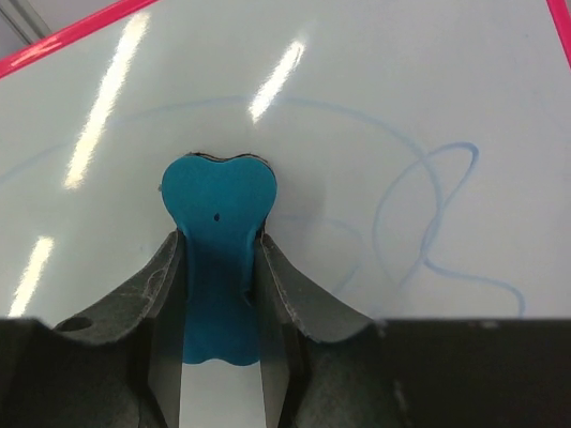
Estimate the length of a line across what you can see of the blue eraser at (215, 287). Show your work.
Real size ≈ 6.6 cm
Endpoints: (214, 358), (219, 159)
Size in the image = √((219 - 214)² + (358 - 159)²) = 199 px
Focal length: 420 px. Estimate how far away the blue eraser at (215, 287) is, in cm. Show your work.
Depth = focal length · real size / size in the image = 420 · 6.6 / 199 = 13.9 cm
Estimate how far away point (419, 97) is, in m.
0.15
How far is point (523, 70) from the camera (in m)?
0.14
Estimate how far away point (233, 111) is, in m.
0.16
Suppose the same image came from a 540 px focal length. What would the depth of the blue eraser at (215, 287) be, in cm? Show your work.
Depth = focal length · real size / size in the image = 540 · 6.6 / 199 = 17.9 cm
